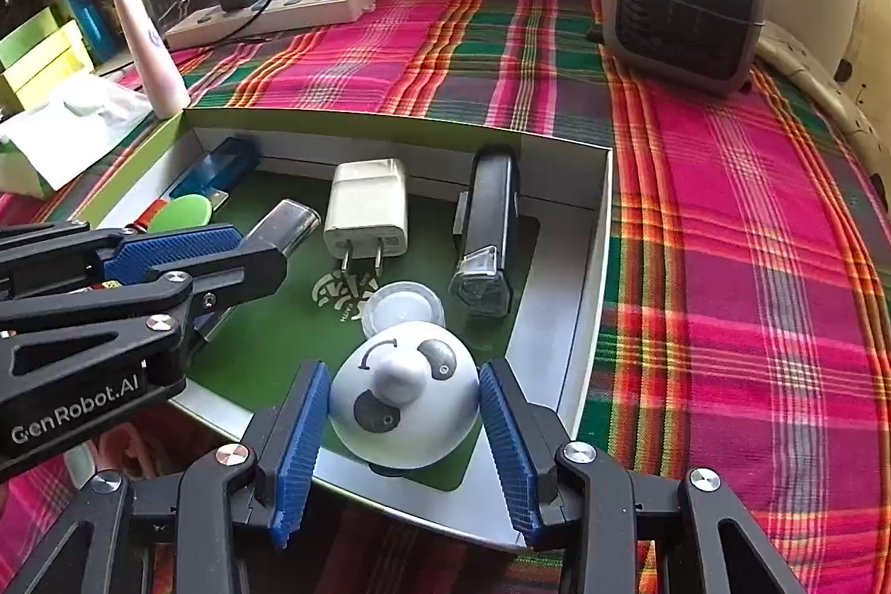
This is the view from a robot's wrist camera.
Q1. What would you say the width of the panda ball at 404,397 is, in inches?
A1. My estimate is 2in.

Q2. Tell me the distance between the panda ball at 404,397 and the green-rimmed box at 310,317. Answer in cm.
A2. Estimated: 7cm.

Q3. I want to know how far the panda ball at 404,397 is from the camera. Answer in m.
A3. That's 0.11m.

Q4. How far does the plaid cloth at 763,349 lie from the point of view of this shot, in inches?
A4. Looks like 5in.

